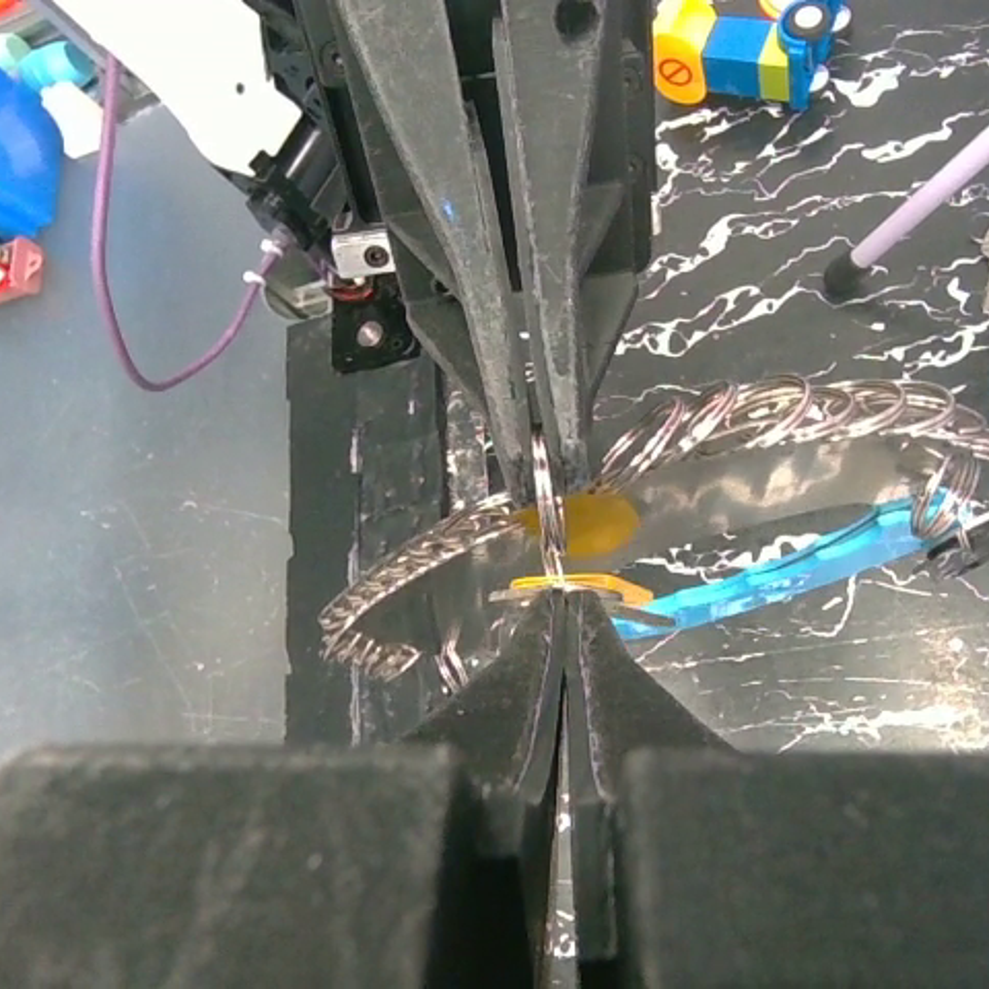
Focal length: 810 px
<question>The purple stand leg seen at x=907, y=215 would end up on which side, left or right, if the picture were turned through 180°?</question>
<answer>Left</answer>
<question>If I push the purple stand leg seen at x=907, y=215 from its left side, will it move away from the centre or toward the centre of the photo?</question>
<answer>Away from the centre</answer>
